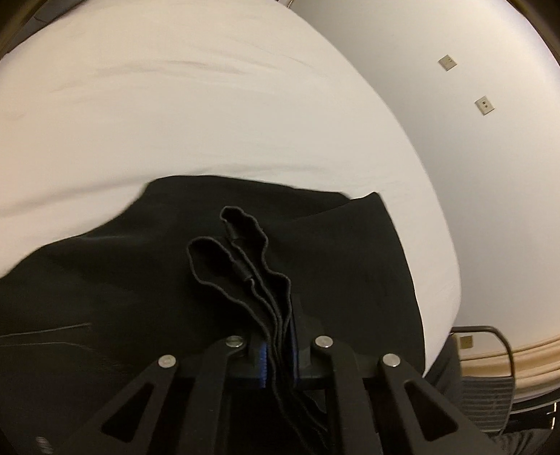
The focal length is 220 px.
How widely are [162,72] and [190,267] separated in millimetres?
253

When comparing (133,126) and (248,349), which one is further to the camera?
(133,126)

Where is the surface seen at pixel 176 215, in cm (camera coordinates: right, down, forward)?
(-7.3, -0.9, 14.5)

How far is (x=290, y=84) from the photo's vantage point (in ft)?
1.01

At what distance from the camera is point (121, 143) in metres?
0.15

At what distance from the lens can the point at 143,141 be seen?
0.17 metres

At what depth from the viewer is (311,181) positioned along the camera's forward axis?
0.797 ft

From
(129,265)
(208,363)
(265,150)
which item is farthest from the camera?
(265,150)

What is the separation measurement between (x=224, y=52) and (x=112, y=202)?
0.988ft

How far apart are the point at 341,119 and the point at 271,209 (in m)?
0.25

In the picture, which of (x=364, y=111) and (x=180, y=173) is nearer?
(x=180, y=173)

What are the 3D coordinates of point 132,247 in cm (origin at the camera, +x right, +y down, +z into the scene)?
(-9.6, 1.2, 12.1)

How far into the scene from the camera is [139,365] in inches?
3.75

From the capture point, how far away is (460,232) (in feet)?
1.67

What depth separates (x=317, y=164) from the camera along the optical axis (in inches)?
10.20

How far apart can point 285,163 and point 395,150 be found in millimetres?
302

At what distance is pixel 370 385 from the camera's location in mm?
64
